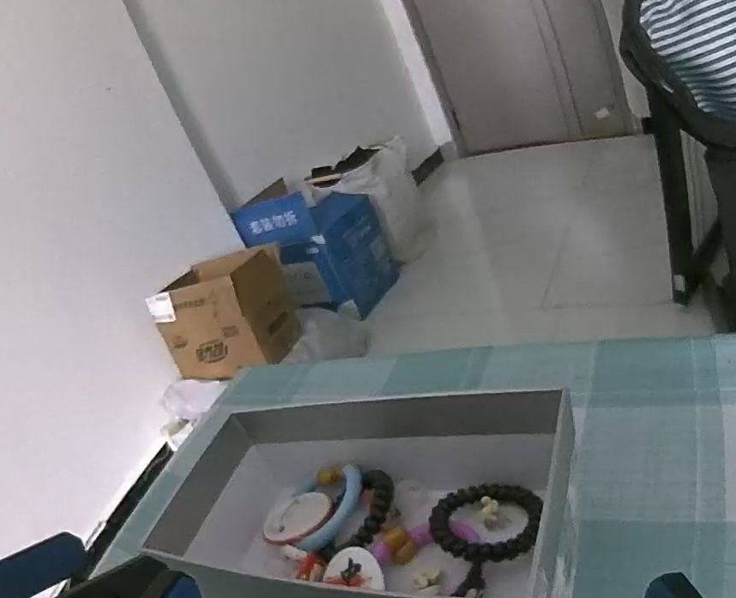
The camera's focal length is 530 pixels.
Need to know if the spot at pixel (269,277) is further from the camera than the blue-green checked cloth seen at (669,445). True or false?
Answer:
True
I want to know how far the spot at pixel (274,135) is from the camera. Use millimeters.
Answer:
1594 mm
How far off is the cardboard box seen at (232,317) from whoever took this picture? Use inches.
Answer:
40.1 in
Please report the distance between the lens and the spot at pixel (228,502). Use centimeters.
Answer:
26.3 cm
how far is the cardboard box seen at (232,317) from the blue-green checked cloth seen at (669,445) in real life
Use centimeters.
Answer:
90.2 cm
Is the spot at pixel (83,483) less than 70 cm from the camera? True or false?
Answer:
False
